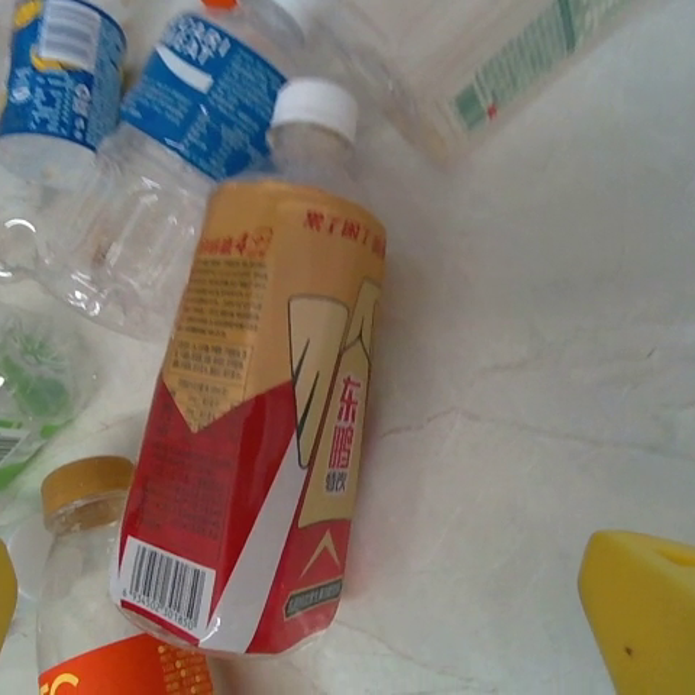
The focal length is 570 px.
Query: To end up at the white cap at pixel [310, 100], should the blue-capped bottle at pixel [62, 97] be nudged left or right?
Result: right
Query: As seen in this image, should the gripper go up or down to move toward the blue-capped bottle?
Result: up
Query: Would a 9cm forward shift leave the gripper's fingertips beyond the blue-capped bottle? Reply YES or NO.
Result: NO
